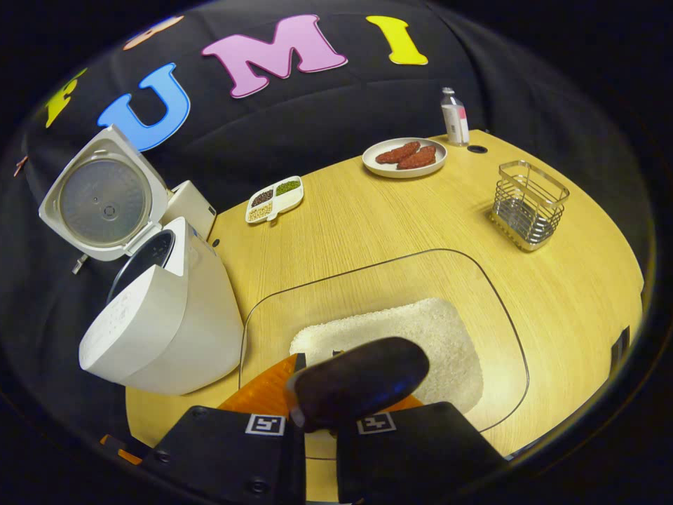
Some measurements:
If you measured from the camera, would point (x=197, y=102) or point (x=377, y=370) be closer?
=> point (x=377, y=370)
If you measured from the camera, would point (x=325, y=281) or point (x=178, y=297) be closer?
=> point (x=178, y=297)
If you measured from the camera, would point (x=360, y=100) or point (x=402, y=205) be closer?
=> point (x=402, y=205)
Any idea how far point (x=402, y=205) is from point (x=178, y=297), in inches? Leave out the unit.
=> 15.1
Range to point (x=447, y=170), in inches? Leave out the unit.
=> 17.3
